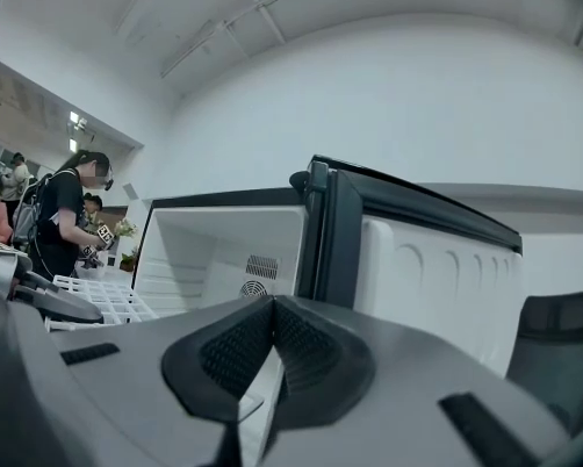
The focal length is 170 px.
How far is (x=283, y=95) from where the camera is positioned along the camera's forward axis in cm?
95.2

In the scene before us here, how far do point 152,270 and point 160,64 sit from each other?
2.850 m

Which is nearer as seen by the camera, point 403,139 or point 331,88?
point 403,139

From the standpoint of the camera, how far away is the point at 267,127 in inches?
37.74

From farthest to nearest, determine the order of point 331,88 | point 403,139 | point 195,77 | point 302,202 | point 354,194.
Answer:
point 195,77
point 331,88
point 403,139
point 302,202
point 354,194

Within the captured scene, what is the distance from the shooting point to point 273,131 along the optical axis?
0.932 meters

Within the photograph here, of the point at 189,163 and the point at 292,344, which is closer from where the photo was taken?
the point at 292,344

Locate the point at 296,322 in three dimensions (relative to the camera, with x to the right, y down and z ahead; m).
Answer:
(0.003, 0.048, 0.091)

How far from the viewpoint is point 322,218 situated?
4.40 inches

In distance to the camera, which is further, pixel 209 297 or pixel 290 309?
pixel 209 297

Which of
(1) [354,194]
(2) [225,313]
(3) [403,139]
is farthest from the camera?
(3) [403,139]

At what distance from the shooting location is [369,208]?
115 mm

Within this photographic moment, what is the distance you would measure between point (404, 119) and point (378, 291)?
2.903 ft

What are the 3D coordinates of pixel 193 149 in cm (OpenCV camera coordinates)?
(-85.3, -72.5, 127.5)

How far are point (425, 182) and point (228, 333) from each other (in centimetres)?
77.8

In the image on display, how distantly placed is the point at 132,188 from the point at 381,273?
232.8cm

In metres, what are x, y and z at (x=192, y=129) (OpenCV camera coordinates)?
(-0.964, -1.005, 1.365)

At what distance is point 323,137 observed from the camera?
79.3cm

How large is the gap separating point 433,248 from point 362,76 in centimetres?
112.5

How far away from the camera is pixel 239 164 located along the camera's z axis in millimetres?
999

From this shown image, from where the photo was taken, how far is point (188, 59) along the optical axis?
1.221m

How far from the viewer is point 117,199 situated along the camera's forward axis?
2.035m

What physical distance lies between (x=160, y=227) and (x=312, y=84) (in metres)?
1.155
